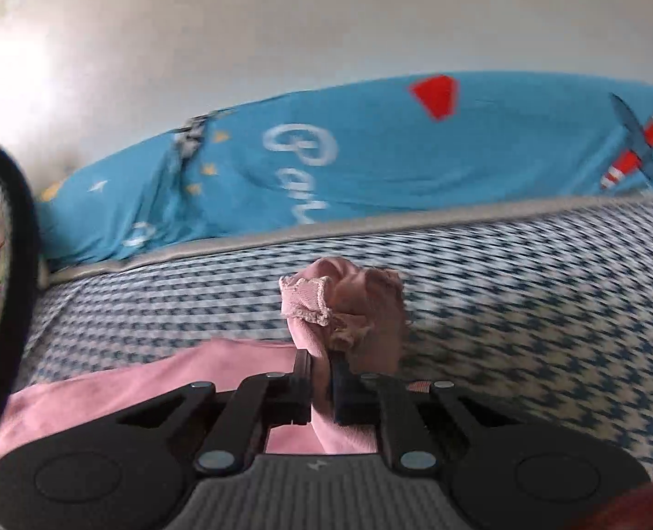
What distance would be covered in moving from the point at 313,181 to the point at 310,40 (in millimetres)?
206

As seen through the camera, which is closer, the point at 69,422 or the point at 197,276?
the point at 69,422

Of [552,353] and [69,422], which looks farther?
[69,422]

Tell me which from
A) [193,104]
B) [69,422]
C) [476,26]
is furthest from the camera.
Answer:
[193,104]

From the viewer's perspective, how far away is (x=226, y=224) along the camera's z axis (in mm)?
448

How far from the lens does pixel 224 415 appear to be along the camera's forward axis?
69 millimetres

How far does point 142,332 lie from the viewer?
13.89 inches

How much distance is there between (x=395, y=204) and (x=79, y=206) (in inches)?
21.11

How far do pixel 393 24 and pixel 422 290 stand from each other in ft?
1.14

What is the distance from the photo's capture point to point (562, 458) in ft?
0.15

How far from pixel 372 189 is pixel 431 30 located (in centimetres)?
23.9

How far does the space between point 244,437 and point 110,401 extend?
0.960 feet

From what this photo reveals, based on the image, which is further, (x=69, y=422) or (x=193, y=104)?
(x=193, y=104)

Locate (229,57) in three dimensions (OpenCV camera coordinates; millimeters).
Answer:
(-139, -304, 423)

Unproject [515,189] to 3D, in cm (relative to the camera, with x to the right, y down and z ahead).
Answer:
(22.6, -9.1, 36.1)

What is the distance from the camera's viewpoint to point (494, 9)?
320 mm

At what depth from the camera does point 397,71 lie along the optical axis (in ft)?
1.31

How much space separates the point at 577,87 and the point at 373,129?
0.28m

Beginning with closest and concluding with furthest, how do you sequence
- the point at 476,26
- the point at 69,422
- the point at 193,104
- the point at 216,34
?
1. the point at 69,422
2. the point at 476,26
3. the point at 216,34
4. the point at 193,104

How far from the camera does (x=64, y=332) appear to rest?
0.40m

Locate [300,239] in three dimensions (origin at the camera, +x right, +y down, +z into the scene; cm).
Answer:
(-3.2, -3.2, 42.6)

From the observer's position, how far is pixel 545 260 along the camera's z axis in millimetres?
289

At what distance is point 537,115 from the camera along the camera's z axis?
0.33 m
